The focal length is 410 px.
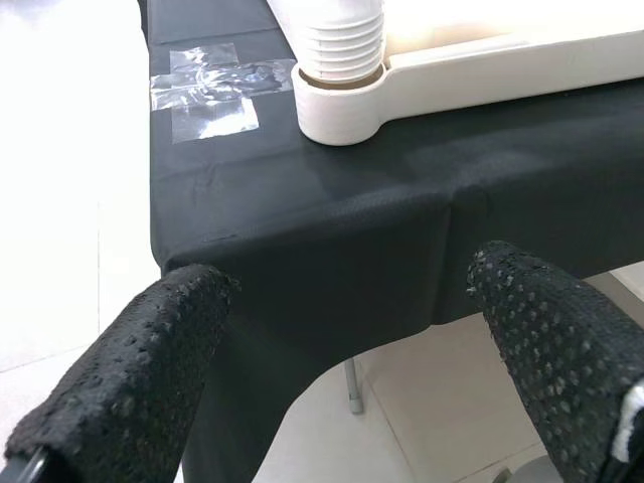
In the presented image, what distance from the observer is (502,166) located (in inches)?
10.86

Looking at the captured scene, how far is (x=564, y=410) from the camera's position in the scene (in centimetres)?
6.6

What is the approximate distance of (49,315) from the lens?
0.91 meters

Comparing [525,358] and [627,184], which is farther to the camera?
[627,184]

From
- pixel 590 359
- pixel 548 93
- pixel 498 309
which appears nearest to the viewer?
pixel 590 359

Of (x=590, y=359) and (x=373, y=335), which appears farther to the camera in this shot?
(x=373, y=335)

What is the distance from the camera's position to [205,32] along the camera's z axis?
0.40m

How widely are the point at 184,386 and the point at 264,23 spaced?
42.8 cm

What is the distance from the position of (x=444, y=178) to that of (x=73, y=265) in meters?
1.01

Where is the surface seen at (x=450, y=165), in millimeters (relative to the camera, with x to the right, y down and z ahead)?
(83, -52, 272)

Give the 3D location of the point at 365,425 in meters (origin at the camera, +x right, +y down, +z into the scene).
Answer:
(0.076, 0.345, 0.776)

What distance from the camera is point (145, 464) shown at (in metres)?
0.06

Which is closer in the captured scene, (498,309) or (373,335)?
(498,309)

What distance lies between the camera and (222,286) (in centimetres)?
9.8

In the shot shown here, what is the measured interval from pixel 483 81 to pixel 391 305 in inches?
6.80

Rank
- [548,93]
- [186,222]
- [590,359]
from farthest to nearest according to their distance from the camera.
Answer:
1. [548,93]
2. [186,222]
3. [590,359]

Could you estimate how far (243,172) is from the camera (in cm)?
26.4

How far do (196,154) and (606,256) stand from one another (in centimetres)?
34.6

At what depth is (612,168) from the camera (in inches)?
11.31

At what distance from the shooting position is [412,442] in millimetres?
765

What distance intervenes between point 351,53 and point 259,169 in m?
0.09

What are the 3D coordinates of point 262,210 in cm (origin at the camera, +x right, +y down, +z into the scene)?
(-3.8, -1.9, 24.4)

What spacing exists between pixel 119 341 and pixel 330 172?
0.692ft
